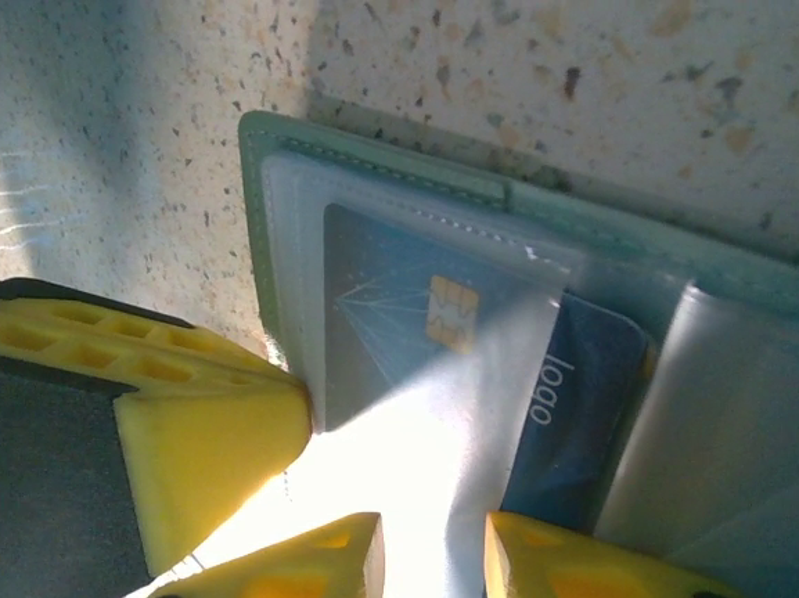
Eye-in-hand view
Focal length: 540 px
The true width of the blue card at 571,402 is 1.2cm.
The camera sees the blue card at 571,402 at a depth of 7.2cm.
